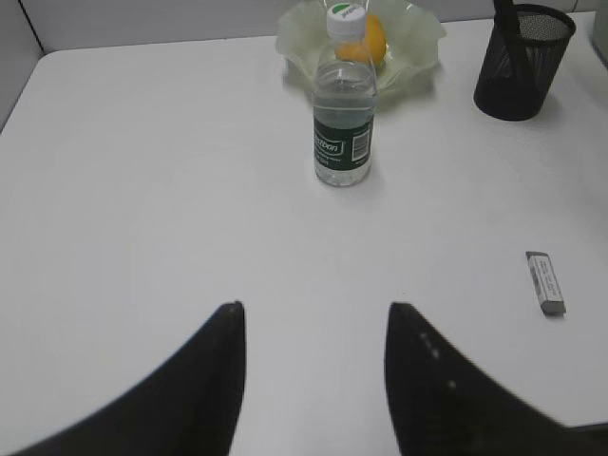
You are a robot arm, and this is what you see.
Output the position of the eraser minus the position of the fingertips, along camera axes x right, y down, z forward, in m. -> [0.200, 0.008, 0.287]
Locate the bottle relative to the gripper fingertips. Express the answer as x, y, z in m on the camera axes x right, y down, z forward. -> [0.033, -0.148, 0.281]
